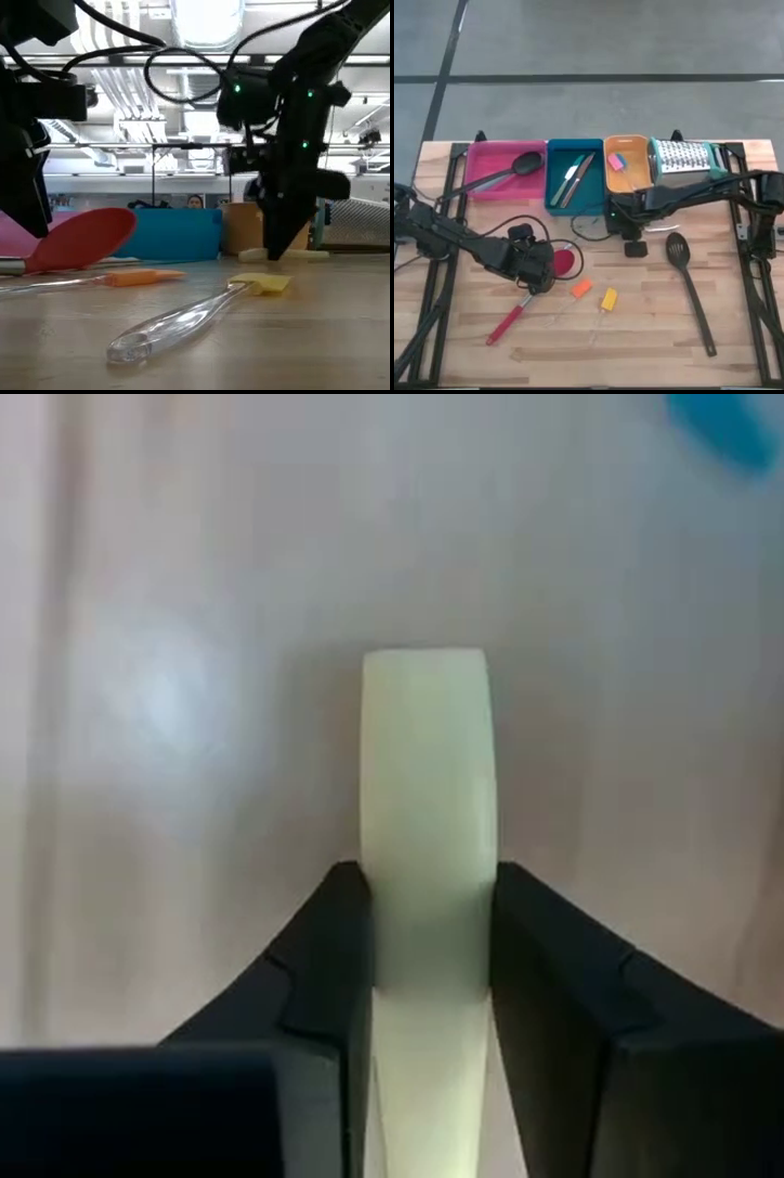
Question: If you measured straight from the spot at (x=580, y=952) to the pale cream strip at (x=427, y=788) with a ruler, what would you get?
Answer: 0.030 m

Question: How far from the camera would you say the spot at (x=434, y=1039) is?
Answer: 0.100 m

Question: At what distance from the camera does the pale cream strip at (x=427, y=788) appear?
Answer: 0.097 m

Question: So how far away from us is the spot at (x=275, y=1004) in this picture?
Answer: 0.065 m

Question: What is the depth value of the spot at (x=580, y=952)?
Answer: 0.077 m

Question: depth of the spot at (x=691, y=545)
Answer: 0.119 m

